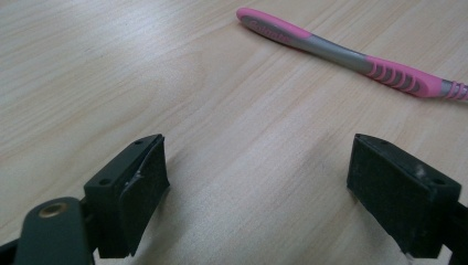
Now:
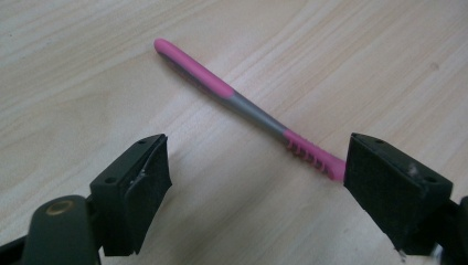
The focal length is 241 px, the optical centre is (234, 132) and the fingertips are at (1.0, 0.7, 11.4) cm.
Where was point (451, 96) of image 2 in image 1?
out of view
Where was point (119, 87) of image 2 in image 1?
[210, 48]
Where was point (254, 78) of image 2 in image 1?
[323, 34]
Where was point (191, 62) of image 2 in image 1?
[271, 17]
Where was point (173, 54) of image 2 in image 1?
[255, 14]
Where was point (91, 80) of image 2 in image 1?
[187, 44]
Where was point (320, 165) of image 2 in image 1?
[410, 81]
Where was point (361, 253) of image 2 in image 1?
out of view
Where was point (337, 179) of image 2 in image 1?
[431, 98]
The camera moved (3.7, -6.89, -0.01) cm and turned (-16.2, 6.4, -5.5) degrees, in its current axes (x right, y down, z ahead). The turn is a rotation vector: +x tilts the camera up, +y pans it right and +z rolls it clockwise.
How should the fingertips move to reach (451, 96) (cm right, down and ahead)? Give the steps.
Match in image 1: out of view, so can't triangulate
Estimated depth ≈ 15.2 cm
Right of the camera ≈ 13.9 cm
Down from the camera ≈ -2.3 cm
Offset = (right, down, depth) - fingertips = (13.9, -2.3, 15.2) - (1.0, 0.7, 11.4) = (12.9, -3.0, 3.8) cm
Between the fingers? no
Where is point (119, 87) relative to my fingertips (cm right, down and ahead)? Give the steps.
Match in image 1: (210, 48)
Lens distortion: small
With the camera's turn undone = (210, 48) rotated by (16.2, -6.4, 5.5) degrees = (189, -46)
Parallax in y = -46 - 87 = -133 px
Pixels from centre = -46 - 132 = -178 px
Depth = (focal length · move down - pixels from centre · move ahead) / parallax = (241 · (-6.89) - (-178) · (-0.01)) / (-133) = (-1660.49 - 1.78) / (-133) = -1662.27 / (-133) = 12.5 cm
Right of the camera = (x - centre x) · depth / focal length = (119 - 234) · 12.5 / 241 = -6.0 cm
Down from the camera = (y - centre y) · depth / focal length = (87 - 132) · 12.5 / 241 = -2.3 cm
Offset = (right, down, depth) - fingertips = (-6.0, -2.3, 12.5) - (1.0, 0.7, 11.4) = (-7.0, -3.0, 1.1) cm
Between the fingers? no
